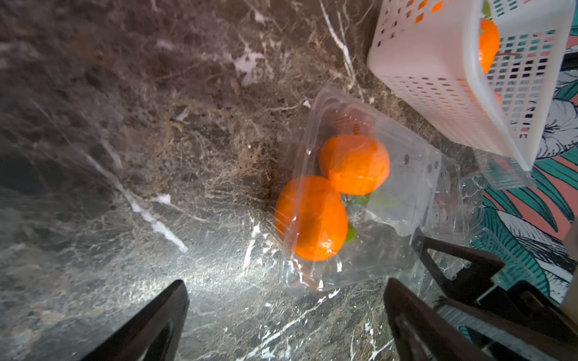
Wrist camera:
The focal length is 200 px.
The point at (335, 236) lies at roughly 6.0 inches from the camera.
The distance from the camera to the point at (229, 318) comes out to 7.2 inches.
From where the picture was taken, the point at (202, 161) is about 5.9 inches away.
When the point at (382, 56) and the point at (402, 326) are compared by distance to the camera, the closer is the point at (402, 326).
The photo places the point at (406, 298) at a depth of 3.2 inches.
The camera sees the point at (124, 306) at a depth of 5.4 inches.
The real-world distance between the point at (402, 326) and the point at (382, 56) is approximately 8.4 inches.
